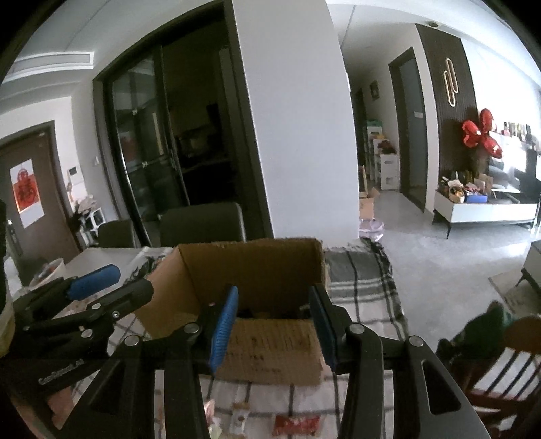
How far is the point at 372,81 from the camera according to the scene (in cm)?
286.1

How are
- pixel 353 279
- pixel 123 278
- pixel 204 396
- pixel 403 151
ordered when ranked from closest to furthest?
pixel 204 396, pixel 353 279, pixel 123 278, pixel 403 151

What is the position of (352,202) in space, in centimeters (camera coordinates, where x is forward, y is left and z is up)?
(126.0, -50.0, 18.9)

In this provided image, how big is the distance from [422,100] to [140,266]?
9.340 ft

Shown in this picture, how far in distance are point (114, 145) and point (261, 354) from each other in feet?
7.104

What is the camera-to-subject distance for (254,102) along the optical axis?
1067mm

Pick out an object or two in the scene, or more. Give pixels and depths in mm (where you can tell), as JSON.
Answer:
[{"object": "open cardboard box", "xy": [250, 267], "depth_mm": 314}, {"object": "wooden chair", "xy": [500, 378]}, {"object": "small wrapped bar", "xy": [238, 419]}, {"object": "red packet", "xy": [296, 424]}]

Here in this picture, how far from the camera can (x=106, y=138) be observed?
136.9cm

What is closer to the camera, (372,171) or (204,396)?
(204,396)

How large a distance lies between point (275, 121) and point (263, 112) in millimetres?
90

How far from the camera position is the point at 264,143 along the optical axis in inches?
46.40

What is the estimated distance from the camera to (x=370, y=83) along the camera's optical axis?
2973 millimetres

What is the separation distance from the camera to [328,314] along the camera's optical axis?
83 millimetres

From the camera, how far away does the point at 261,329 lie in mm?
164

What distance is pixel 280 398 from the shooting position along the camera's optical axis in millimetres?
211

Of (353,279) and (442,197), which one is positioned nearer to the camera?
(353,279)

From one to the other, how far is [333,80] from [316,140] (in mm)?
398

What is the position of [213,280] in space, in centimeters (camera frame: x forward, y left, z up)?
(34.1, 10.4, -8.3)
